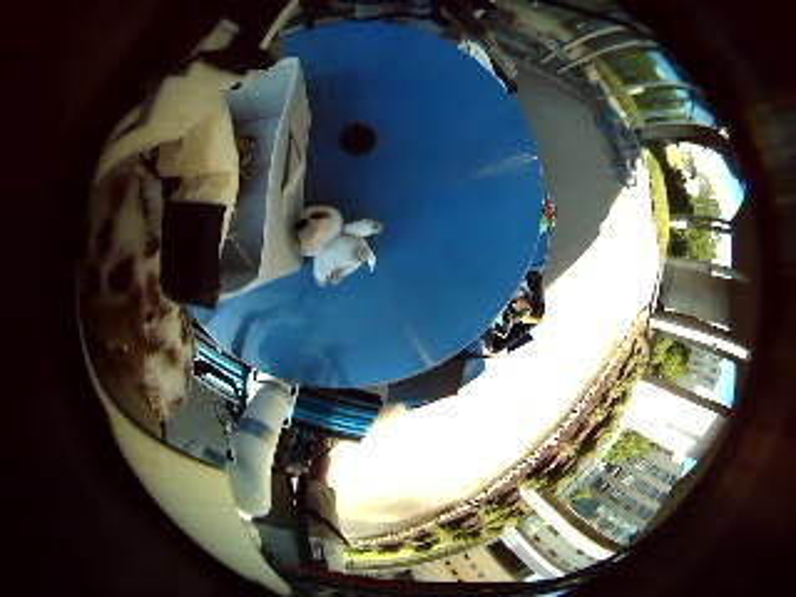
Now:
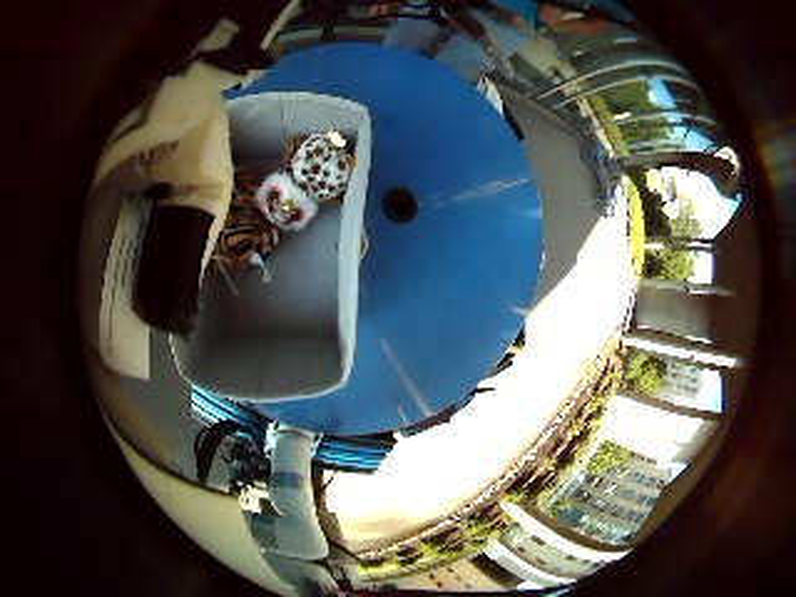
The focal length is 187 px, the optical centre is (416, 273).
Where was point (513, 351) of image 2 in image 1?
[531, 322]
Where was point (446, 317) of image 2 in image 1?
[419, 254]
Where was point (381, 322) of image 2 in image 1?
hidden
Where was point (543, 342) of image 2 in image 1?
[564, 317]
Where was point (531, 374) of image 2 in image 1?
[553, 352]
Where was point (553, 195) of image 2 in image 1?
[567, 160]
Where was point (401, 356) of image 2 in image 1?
[368, 297]
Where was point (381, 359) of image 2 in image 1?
[345, 298]
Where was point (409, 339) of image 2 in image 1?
[375, 277]
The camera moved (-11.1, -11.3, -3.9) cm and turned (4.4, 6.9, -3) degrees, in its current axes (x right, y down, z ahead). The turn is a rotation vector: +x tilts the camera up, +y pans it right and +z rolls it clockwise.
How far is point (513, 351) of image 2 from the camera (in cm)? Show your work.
In image 1: (531, 322)
Lens distortion: too large to triangulate
Depth by eye: about 125.0 cm
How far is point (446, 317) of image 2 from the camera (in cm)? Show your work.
In image 1: (419, 254)
Lens distortion: small
With the camera's turn undone = (419, 254) rotated by (-4.4, -6.9, 3) degrees = (397, 268)
Shift in x = 397 - 446 = -49 px
Pixels from centre = 397 - 416 = -19 px
Depth = (focal length * move right - pixels from centre * move ahead) / shift = (187 * (-11.1) - (-19) * (-3.9)) / (-49) = (-2075.7 - 74.1) / (-49) = -2149.8 / (-49) = 43.9 cm
